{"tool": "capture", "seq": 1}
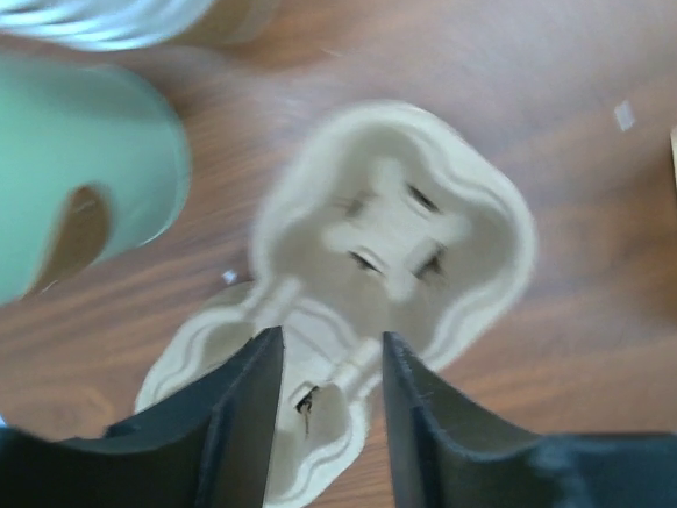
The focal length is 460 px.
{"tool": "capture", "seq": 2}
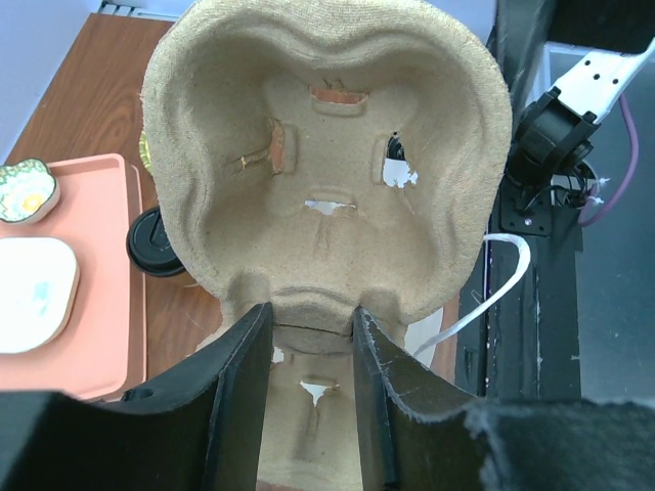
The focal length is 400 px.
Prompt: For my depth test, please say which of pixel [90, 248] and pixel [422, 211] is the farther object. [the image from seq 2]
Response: pixel [90, 248]

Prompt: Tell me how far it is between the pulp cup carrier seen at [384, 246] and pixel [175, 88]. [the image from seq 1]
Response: 146 mm

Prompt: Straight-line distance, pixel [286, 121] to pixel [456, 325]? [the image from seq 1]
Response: 142 mm

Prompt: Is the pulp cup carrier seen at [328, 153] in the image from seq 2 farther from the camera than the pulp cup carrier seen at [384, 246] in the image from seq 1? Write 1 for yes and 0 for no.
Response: 0

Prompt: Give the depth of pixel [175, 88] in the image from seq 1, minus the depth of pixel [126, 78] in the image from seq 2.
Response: -420 mm

